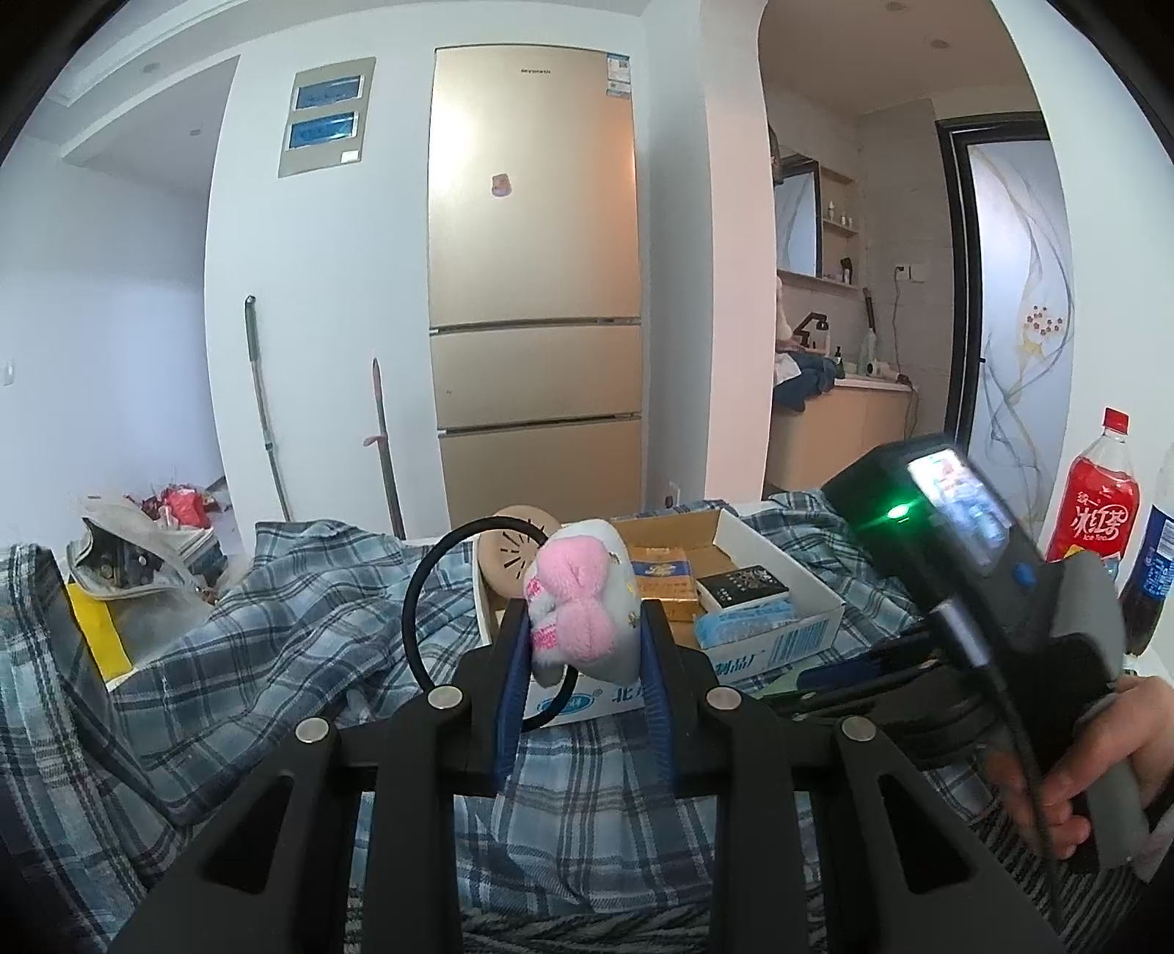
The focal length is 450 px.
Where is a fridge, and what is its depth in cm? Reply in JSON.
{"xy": [532, 147], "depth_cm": 84.2}
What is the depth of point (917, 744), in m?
0.090
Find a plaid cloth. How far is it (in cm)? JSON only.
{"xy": [585, 813], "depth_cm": 17.8}
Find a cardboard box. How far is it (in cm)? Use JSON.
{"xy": [715, 541], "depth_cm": 43.4}
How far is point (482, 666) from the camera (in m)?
0.089
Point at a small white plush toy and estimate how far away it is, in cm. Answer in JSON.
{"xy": [580, 581], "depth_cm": 10.8}
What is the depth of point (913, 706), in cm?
9.8
